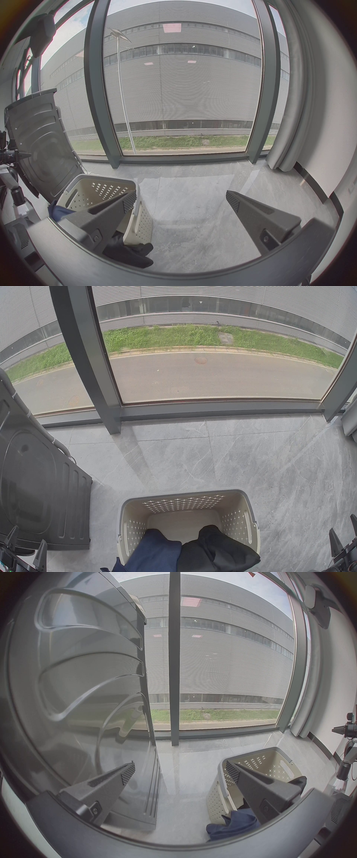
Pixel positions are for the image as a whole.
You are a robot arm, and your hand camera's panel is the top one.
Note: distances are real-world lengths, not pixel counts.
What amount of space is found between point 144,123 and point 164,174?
49.2 cm

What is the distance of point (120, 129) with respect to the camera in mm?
851

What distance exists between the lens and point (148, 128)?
2.815ft

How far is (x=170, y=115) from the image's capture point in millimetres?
807

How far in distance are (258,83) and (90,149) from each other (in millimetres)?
1974

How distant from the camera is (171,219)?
0.495 m

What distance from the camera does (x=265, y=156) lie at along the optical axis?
955 mm

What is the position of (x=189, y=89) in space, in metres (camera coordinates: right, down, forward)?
(0.082, -0.422, 0.708)

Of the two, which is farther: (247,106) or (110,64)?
(247,106)

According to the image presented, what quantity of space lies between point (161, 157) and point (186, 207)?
545mm

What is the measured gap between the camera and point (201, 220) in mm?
482

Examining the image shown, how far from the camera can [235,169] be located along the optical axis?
0.842 metres

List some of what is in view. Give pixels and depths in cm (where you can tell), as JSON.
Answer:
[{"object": "pale curtain", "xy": [297, 111]}, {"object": "basket", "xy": [97, 186], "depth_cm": 37.6}]

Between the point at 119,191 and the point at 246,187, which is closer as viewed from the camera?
the point at 119,191

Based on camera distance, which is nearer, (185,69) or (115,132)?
(185,69)

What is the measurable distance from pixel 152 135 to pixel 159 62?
0.635m

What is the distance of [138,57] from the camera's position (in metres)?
0.565

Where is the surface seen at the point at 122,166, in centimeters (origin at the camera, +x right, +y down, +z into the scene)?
(-59.9, 24.7, 92.3)
